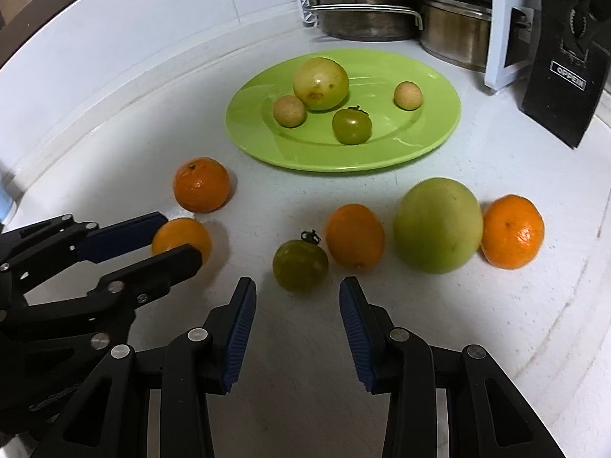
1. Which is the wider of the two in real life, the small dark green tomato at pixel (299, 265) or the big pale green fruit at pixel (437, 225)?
big pale green fruit
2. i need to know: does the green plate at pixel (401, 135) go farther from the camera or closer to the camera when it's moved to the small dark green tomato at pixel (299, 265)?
closer
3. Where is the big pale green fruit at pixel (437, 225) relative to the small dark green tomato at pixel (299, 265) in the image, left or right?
right
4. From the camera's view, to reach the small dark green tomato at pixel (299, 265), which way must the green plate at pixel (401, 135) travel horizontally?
left
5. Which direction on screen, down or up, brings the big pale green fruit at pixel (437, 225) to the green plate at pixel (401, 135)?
up
